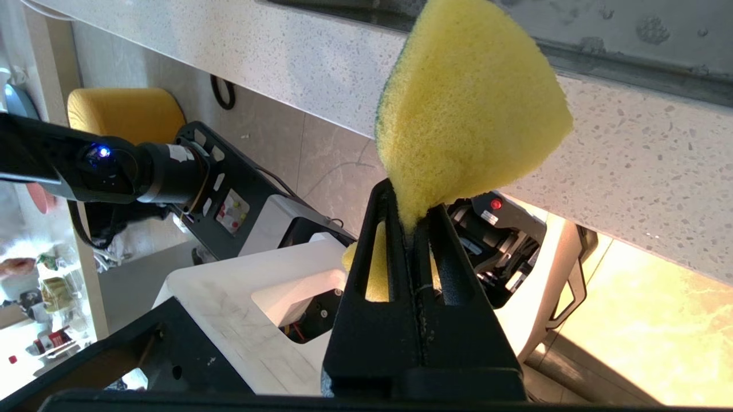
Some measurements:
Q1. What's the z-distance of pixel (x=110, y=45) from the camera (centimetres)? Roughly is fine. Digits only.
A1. 252

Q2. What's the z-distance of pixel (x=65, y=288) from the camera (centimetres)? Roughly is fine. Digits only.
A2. 137

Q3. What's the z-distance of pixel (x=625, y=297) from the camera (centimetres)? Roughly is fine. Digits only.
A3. 106

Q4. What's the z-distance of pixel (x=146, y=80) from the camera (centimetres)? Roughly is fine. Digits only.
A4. 235

